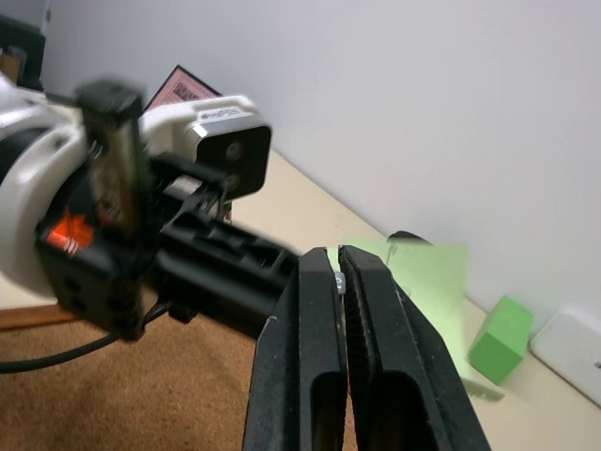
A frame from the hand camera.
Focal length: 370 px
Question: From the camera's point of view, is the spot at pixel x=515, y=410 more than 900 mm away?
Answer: No.

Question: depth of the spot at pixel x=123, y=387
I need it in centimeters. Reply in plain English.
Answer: The camera sees the spot at pixel x=123, y=387 at a depth of 23.0 cm.

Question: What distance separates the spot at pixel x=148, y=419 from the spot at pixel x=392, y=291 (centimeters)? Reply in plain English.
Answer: From the spot at pixel x=148, y=419 to the spot at pixel x=392, y=291 it is 20.6 cm.

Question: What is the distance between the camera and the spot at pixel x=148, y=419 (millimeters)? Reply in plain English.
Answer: The spot at pixel x=148, y=419 has a depth from the camera of 219 mm.

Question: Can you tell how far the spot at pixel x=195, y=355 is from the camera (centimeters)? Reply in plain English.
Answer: From the lens, the spot at pixel x=195, y=355 is about 27.6 cm away.

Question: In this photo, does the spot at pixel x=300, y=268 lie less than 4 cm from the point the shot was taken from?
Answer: No.

